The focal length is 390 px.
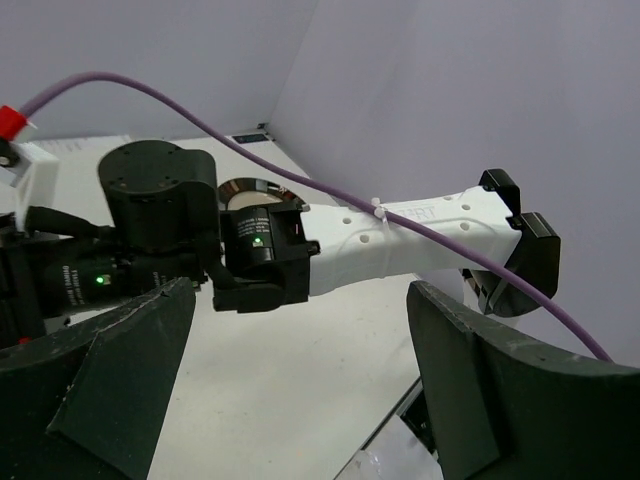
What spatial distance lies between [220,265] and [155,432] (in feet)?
0.55

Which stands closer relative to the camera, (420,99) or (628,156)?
(628,156)

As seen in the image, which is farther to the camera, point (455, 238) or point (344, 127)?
point (344, 127)

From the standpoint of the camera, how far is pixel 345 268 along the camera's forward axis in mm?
315

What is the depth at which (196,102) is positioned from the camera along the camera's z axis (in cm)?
89.6

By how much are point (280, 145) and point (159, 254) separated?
34.45 inches

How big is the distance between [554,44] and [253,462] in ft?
2.62

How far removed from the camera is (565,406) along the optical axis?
0.181 feet

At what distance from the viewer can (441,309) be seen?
0.11 metres

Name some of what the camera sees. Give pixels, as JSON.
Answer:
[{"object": "cable", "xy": [357, 200]}]

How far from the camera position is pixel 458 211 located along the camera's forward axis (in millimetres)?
328

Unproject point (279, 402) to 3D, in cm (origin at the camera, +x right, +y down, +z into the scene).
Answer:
(-4.6, 22.1, 54.6)

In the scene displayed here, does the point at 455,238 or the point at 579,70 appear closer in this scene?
the point at 455,238

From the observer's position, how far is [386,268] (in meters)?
0.33

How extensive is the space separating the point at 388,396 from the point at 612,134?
57.1 centimetres

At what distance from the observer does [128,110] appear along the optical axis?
79.5 cm

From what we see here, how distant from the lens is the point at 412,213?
0.33m

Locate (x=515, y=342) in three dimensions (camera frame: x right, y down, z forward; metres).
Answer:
(0.044, 0.021, 0.084)
